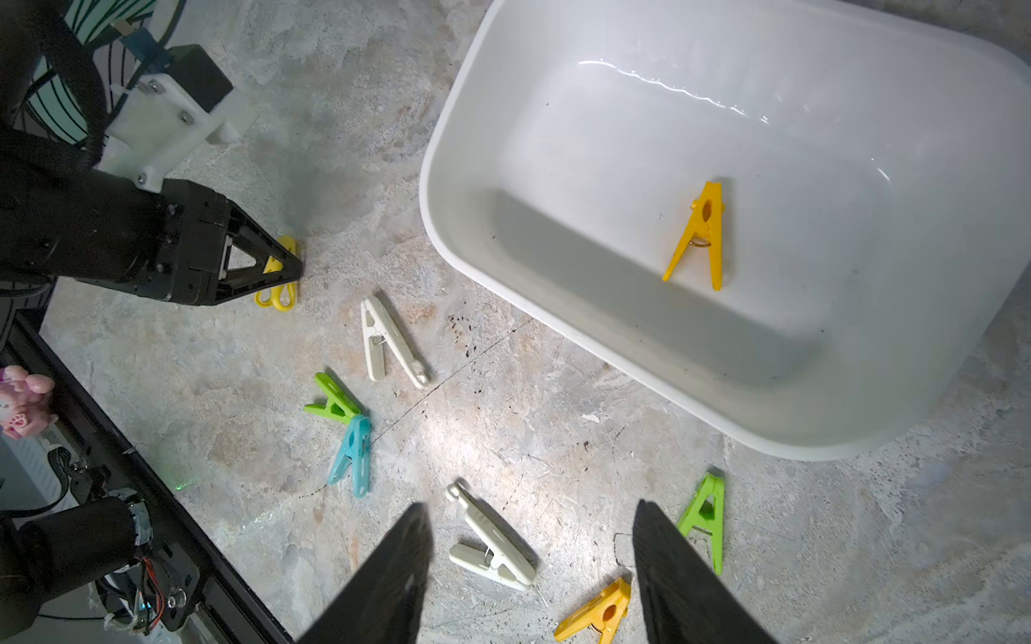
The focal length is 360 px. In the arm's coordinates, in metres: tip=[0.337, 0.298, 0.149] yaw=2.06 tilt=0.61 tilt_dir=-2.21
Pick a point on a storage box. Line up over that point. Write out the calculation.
Storage box: pixel (614, 111)
Going straight down, the gripper lands at: (590, 421)
Offset right in the picture: about 0.016 m
Offset up in the picture: about 0.184 m
Picture right, in the arm's axes = (cos(yaw), sin(yaw)) = (cos(2.06), sin(2.06)) = (-0.470, 0.883)
Picture up, in the arm's axes = (-sin(yaw), cos(yaw)) = (-0.883, -0.470)
Move = offset right * picture right + offset up * picture up = 0.016 * (-0.470, 0.883) + 0.184 * (-0.883, -0.470) = (-0.170, -0.072) m
Goal = tip + move = (0.337, 0.298) + (-0.170, -0.072) = (0.167, 0.226) m
Length of the move = sqrt((-0.170)^2 + (-0.072)^2) = 0.185 m
Already lined up (within 0.02 m)? 0.185 >= 0.02, so no
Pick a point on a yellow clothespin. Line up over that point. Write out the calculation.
Yellow clothespin: pixel (699, 236)
Going straight down, the gripper lands at: (590, 421)
Offset right in the picture: about 0.064 m
Offset up in the picture: about 0.104 m
Picture right, in the arm's axes = (cos(yaw), sin(yaw)) = (cos(2.06), sin(2.06)) = (-0.470, 0.883)
Picture up, in the arm's axes = (-sin(yaw), cos(yaw)) = (-0.883, -0.470)
Move = offset right * picture right + offset up * picture up = 0.064 * (-0.470, 0.883) + 0.104 * (-0.883, -0.470) = (-0.122, 0.008) m
Goal = tip + move = (0.337, 0.298) + (-0.122, 0.008) = (0.215, 0.306) m
Length of the move = sqrt((-0.122)^2 + 0.008^2) = 0.122 m
Already lined up (within 0.02 m)? 0.122 >= 0.02, so no
